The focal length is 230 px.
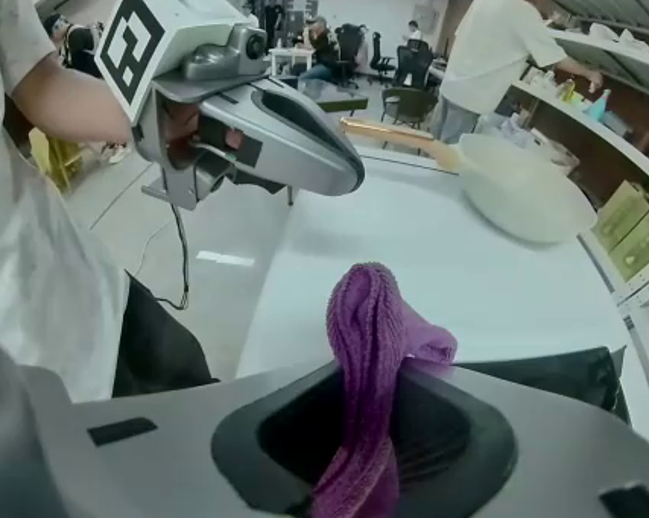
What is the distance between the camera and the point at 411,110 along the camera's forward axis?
69.62 inches

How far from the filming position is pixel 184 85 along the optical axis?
0.105 meters

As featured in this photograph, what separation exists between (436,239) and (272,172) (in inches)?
10.60

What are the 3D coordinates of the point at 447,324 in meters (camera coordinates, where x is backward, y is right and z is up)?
(-0.235, 0.138, -0.077)

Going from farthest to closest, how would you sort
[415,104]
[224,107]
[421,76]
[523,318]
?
[421,76] → [415,104] → [523,318] → [224,107]

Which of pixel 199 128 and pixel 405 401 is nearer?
pixel 405 401

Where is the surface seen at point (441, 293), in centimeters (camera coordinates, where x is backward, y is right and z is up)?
(-26.0, 14.3, -4.5)

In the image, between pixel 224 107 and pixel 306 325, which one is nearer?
pixel 224 107

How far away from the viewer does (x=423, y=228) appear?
329 millimetres

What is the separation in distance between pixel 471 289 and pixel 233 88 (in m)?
0.324

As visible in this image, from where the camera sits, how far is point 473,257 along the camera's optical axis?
0.295 metres

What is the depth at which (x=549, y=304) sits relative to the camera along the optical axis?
9.38 inches

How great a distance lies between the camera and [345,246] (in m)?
0.306

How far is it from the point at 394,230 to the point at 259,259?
110.1 cm

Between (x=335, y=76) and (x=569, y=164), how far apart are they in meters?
2.994

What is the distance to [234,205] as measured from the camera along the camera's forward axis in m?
1.587

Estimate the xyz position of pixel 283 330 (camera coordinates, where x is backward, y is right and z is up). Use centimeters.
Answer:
(-23.7, -4.3, -7.3)

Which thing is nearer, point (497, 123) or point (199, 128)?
point (199, 128)

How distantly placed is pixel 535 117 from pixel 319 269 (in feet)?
8.868

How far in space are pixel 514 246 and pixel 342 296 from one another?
0.370 m

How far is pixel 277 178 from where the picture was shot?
140mm

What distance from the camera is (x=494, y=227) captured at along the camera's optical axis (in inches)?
13.22

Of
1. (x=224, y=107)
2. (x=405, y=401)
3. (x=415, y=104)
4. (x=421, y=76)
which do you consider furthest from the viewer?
(x=421, y=76)
